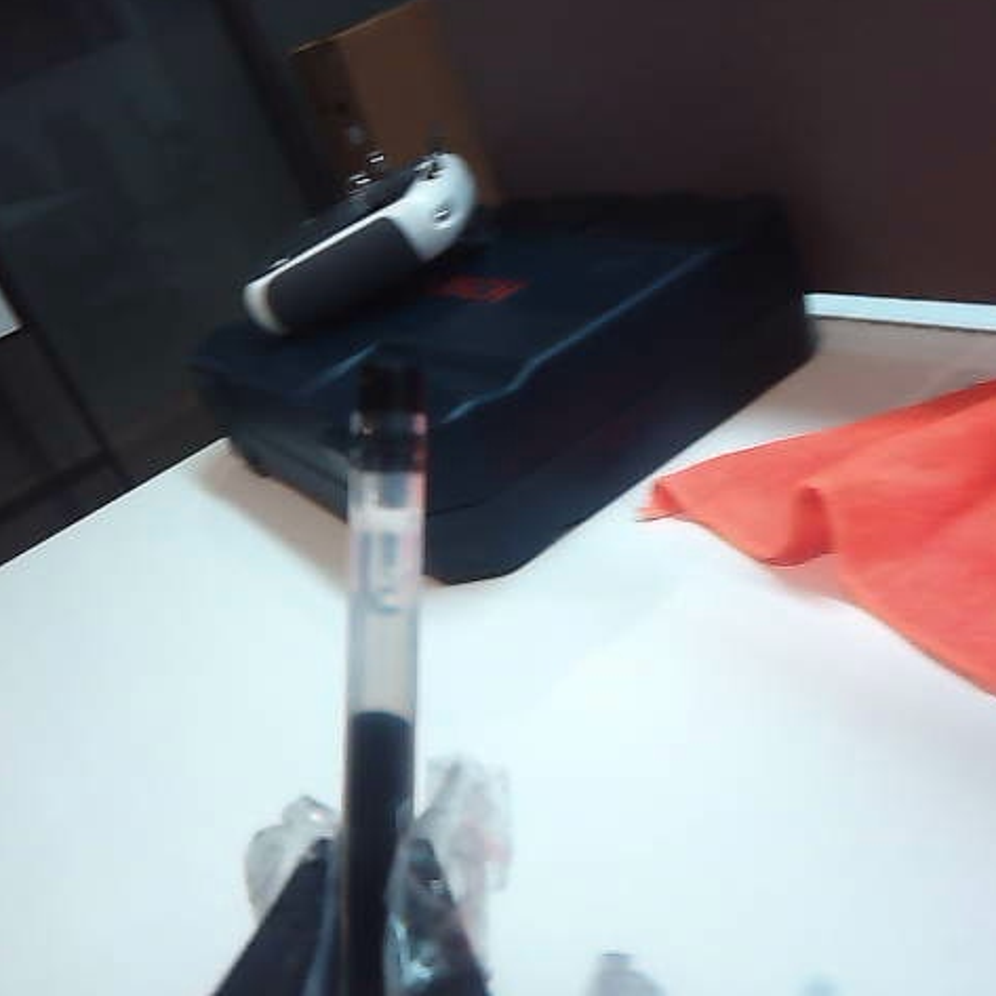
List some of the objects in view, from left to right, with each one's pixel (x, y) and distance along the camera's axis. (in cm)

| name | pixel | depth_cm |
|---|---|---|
| white and black device | [390, 226] | 56.8 |
| black tool case | [567, 350] | 45.3 |

